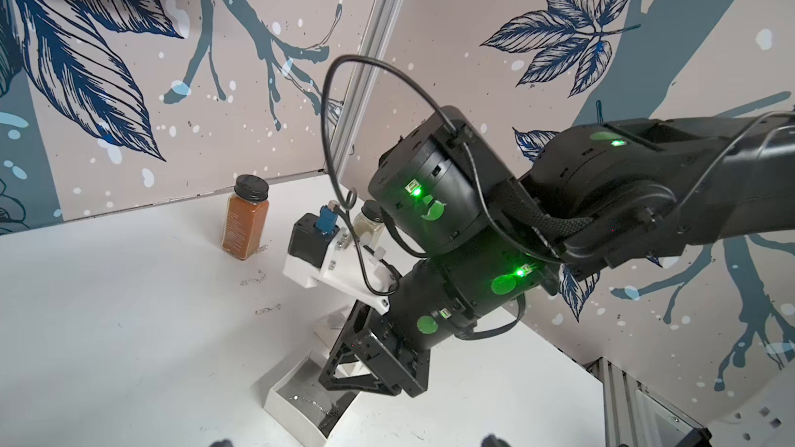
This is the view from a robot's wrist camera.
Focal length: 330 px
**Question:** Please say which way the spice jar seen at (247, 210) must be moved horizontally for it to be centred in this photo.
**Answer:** right

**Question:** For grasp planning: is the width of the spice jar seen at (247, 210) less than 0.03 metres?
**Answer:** nope

